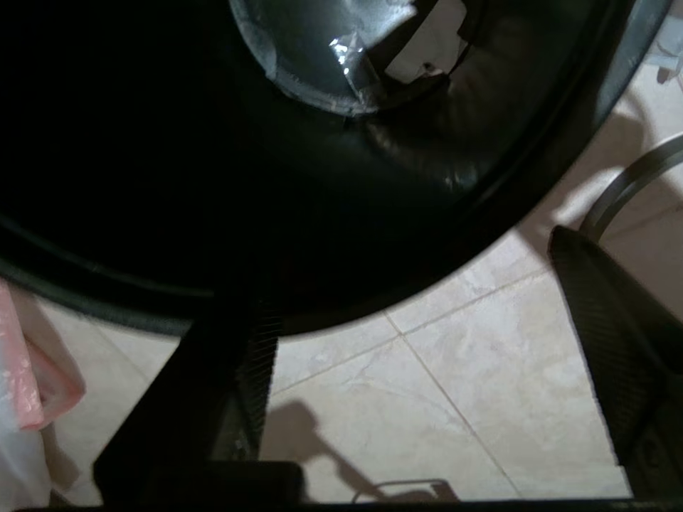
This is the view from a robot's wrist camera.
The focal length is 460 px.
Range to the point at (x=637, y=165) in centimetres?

roughly 34.1 cm

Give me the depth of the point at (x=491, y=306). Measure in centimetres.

roughly 42.6 cm

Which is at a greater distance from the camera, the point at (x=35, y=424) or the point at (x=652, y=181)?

the point at (x=35, y=424)

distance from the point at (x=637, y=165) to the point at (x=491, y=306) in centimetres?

roughly 17.4 cm

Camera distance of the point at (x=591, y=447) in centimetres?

roughly 46.6 cm

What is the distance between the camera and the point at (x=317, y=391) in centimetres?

roughly 52.0 cm

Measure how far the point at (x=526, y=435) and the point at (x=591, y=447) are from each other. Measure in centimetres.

roughly 7.0 cm

